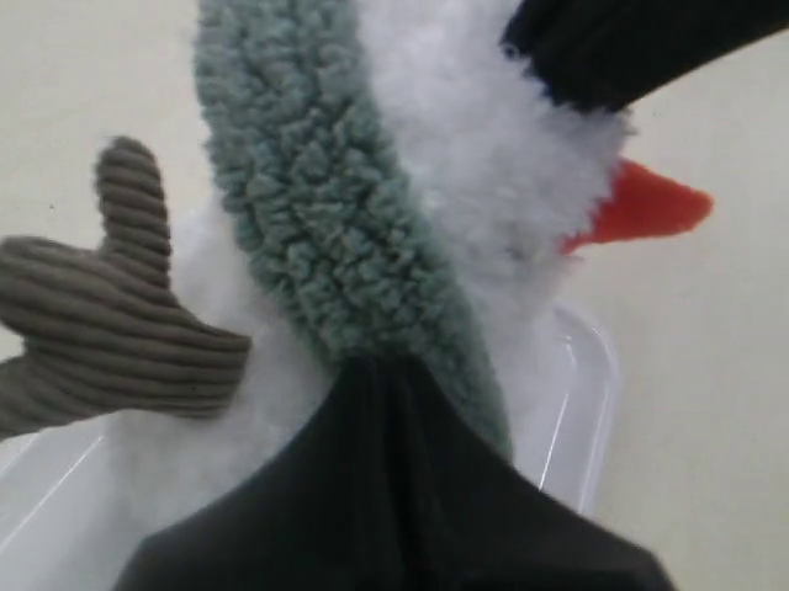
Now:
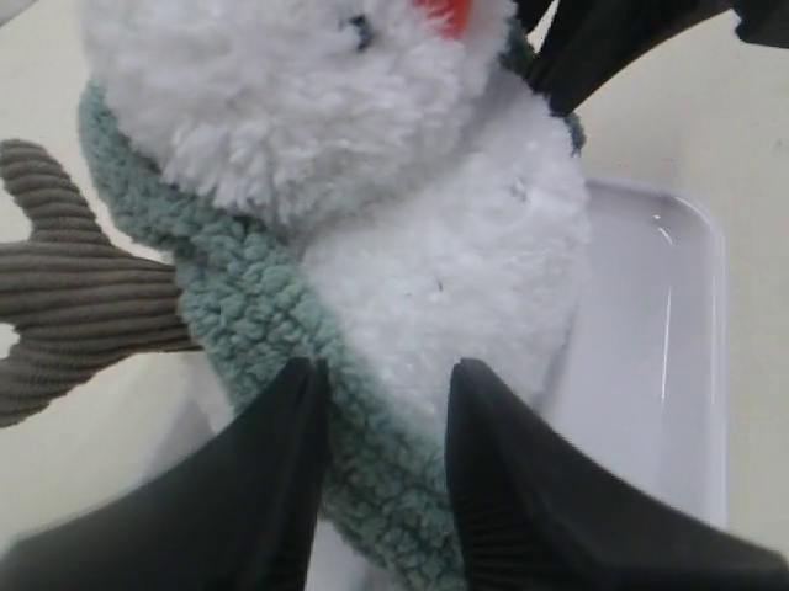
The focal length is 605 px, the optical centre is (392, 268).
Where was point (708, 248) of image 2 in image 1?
[604, 374]
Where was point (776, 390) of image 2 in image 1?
[633, 525]
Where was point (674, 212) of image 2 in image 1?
[583, 332]
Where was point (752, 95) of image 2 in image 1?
[671, 240]
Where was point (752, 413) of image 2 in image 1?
hidden
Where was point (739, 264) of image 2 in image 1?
[627, 395]
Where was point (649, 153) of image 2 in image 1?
[573, 269]
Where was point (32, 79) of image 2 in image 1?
out of view
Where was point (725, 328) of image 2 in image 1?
[603, 455]
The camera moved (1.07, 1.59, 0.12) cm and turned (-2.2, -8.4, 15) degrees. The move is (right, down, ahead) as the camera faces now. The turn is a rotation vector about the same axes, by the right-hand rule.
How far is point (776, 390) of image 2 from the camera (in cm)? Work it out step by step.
Same point in image 1: (633, 525)
Lens distortion: small
Corrected for the turn = (633, 525) rotated by (2.2, 8.4, -15) degrees = (799, 430)
Disparity in y = 430 - 390 = 40 px
Pixels from centre = 430 - 268 = 162 px
Depth = (focal length * move down - pixels from centre * move ahead) / disparity = (605 * 1.59 - 162 * 0.12) / 40 = (961.95 - 19.44) / 40 = 942.51 / 40 = 23.6 cm
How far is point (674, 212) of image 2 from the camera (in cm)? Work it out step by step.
Same point in image 1: (583, 332)
Lens distortion: small
Corrected for the turn = (583, 332) rotated by (2.2, 8.4, -15) degrees = (692, 245)
Disparity in y = 245 - 212 = 33 px
Pixels from centre = 245 - 268 = -23 px
Depth = (focal length * move down - pixels from centre * move ahead) / disparity = (605 * 1.59 - (-23) * 0.12) / 33 = (961.95 - (-2.76)) / 33 = 964.71 / 33 = 29.2 cm
